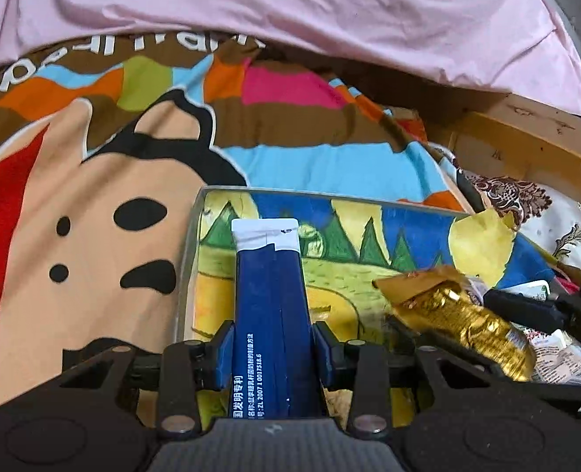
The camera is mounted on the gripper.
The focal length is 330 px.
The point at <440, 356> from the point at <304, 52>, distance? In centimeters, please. 49.4 centimeters
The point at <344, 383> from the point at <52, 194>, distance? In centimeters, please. 22.1 centimeters
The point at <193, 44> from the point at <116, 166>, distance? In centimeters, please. 24.0 centimeters
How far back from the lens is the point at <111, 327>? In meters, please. 0.160 meters
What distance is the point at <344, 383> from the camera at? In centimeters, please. 10.1 centimeters
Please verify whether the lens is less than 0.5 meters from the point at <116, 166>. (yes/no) yes
